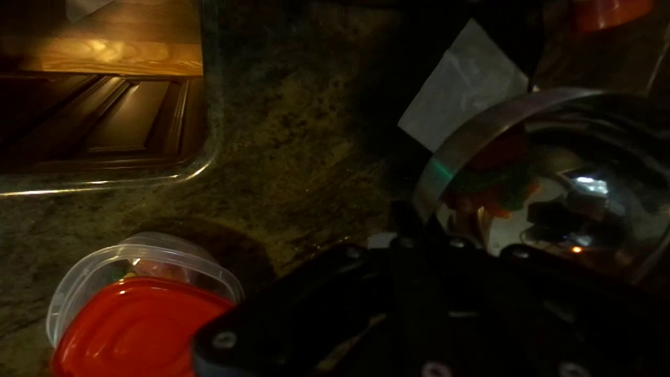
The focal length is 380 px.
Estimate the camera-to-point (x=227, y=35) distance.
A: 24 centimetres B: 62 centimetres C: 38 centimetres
C
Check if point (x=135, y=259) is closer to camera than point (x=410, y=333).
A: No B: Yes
A
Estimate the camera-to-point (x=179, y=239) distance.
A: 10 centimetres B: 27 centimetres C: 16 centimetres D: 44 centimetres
D
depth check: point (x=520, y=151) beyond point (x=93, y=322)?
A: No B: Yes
A
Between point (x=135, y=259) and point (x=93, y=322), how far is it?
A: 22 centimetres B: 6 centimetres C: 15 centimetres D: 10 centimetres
B
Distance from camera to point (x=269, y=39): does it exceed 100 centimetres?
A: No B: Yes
A
